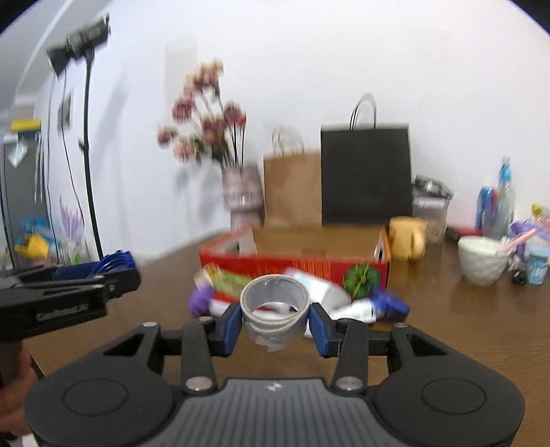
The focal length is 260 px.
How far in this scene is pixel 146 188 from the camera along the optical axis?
1.126 m

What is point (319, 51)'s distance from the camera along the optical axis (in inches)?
25.89

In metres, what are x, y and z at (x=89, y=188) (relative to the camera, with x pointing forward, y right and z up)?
(0.813, -0.753, 0.241)

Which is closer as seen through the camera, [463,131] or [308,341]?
[308,341]

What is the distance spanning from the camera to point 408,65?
1.855 ft

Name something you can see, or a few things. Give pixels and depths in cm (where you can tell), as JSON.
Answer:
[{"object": "black paper bag", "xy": [366, 176], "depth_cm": 63.9}, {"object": "purple cap", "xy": [200, 299], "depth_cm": 35.9}, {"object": "flower vase", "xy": [243, 195], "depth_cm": 79.9}, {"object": "light stand", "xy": [86, 148], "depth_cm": 76.1}, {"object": "grey tape roll", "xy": [275, 306]}, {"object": "brown table", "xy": [464, 319], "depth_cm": 28.6}]

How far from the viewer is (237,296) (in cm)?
34.6

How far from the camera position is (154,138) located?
1.026 meters

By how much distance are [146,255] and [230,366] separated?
119.5 centimetres

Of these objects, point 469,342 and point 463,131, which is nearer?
point 469,342

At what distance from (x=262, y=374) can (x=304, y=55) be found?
0.901 metres

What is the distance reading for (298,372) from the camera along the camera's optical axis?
251 millimetres

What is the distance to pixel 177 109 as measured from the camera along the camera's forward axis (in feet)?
2.129

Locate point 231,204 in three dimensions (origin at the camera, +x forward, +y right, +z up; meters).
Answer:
(0.813, -0.143, 0.142)

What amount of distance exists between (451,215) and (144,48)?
1582 millimetres

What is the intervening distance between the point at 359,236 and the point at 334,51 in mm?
620

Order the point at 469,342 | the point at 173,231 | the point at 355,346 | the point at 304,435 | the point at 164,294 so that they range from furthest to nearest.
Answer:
the point at 173,231 > the point at 164,294 > the point at 469,342 > the point at 355,346 > the point at 304,435

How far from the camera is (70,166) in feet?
4.719
